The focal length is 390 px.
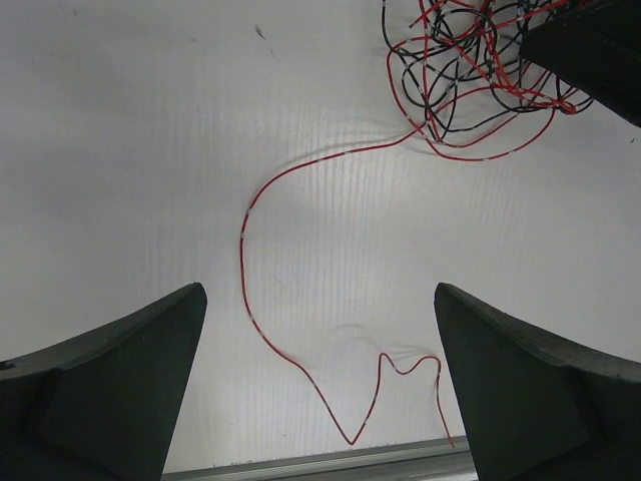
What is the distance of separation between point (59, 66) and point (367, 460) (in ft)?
1.073

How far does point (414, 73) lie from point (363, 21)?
0.041 meters

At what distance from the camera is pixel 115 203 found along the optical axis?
20.7 centimetres

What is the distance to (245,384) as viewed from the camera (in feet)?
0.850

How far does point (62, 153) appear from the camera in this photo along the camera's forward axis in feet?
0.638

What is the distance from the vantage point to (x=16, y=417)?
0.198 feet

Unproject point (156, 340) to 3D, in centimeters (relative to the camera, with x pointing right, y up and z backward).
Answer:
(-4.2, -2.6, -10.8)

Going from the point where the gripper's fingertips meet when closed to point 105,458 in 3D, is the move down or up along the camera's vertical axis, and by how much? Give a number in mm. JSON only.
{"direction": "down", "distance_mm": 28}

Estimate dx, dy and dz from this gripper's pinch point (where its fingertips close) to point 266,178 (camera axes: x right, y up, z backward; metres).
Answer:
(-0.022, 0.055, -0.072)

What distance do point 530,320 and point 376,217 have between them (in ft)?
0.533

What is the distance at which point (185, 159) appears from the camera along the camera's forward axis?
0.208m

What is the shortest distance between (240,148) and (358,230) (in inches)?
3.38

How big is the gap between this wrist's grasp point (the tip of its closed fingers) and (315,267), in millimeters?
95

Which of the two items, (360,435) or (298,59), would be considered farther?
(360,435)

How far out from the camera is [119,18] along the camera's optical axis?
0.183 metres

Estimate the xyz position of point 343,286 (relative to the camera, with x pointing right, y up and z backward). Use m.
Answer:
(0.022, -0.026, -0.253)

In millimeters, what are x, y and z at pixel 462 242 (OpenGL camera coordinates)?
(105, 3, -264)

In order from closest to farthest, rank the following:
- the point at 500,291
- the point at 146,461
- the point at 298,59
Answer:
1. the point at 146,461
2. the point at 298,59
3. the point at 500,291

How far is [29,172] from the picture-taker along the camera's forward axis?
0.194 meters

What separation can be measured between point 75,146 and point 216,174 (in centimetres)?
6.9

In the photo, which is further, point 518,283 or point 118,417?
point 518,283

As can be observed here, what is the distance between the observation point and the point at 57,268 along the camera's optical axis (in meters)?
0.210

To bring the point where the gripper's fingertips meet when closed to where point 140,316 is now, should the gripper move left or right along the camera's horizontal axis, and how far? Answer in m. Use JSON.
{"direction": "left", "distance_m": 0.045}

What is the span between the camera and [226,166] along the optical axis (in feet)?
0.703

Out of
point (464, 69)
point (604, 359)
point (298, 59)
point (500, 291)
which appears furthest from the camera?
point (500, 291)

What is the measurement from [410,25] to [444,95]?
0.044 m

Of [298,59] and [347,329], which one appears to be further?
[347,329]
